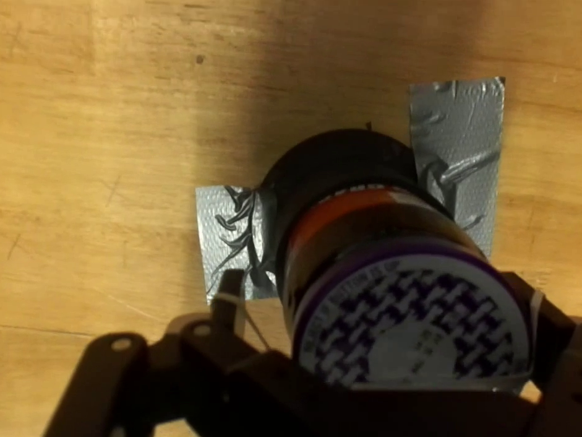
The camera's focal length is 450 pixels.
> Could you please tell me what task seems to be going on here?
The gripper seems to be placing a jar into a round black holder or lifting it out.
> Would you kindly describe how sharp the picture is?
The picture is somewhat soft and grainy, with the nearest dark parts at the bottom looking blurry.
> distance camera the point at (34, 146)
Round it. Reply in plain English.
Estimated at 9 in.
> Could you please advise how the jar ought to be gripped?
Firmly around its sides, kept upright
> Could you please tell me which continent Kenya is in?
Kenya is in Africa.
